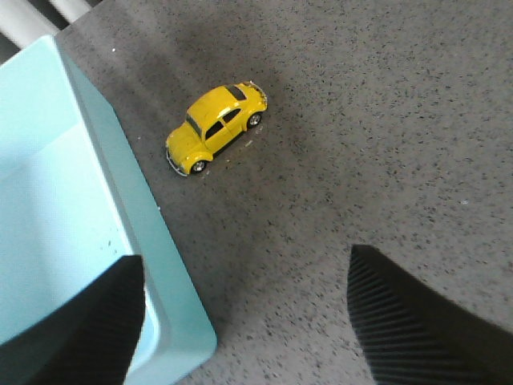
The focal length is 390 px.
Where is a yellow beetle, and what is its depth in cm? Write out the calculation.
Position in the image: (228, 110)
Edge pixels: (195, 102), (229, 143)
Apparent span = √((229 − 195)² + (143 − 102)²) = 53 px
True span ≈ 5.0 cm
Depth = focal length × true span / apparent span = 390 × 5.0 / 53 = 36.8 cm
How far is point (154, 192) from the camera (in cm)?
38.8
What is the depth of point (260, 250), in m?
0.325
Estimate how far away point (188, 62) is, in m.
0.452
